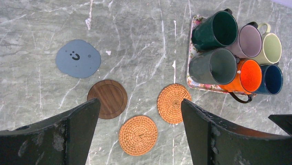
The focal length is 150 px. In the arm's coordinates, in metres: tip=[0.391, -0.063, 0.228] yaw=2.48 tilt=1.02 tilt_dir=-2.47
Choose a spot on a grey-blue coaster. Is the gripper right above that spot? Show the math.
Grey-blue coaster: at (78, 63)
Spot straight below the gripper: (110, 97)
Gap right in the picture ≈ -0.070 m
Gap up in the picture ≈ 0.076 m
Picture right, in the arm's axes = (cos(yaw), sin(yaw)) = (cos(2.48), sin(2.48)) = (-0.789, 0.614)
Picture up, in the arm's axes = (-sin(yaw), cos(yaw)) = (-0.614, -0.789)
Move = gap right × picture right + gap up × picture up = -0.070 × (-0.789, 0.614) + 0.076 × (-0.614, -0.789) = (0.009, -0.103) m
New position = tip + move = (0.391, -0.063) + (0.009, -0.103) = (0.400, -0.166) m
Distance to move = √(0.009² + (-0.103)²) = 0.103 m
Lined up (within 0.02 m)? 0.103 ≥ 0.02, so no
